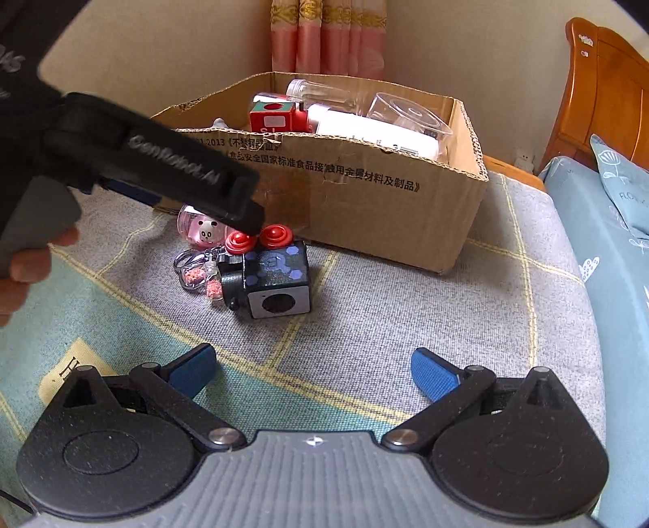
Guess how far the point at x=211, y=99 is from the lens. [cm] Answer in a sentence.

The point at x=211, y=99 is at a depth of 25.8 centimetres.

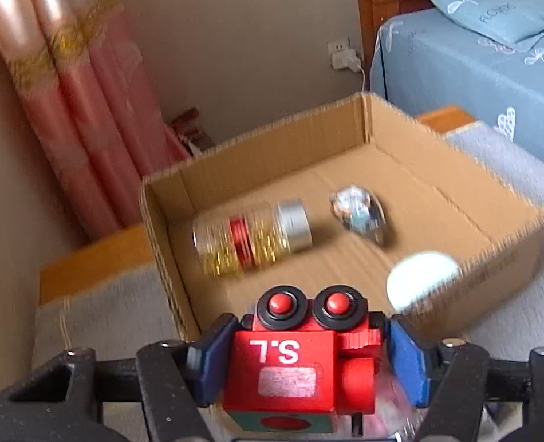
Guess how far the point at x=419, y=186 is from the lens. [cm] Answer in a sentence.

The point at x=419, y=186 is at a depth of 39.0 centimetres.

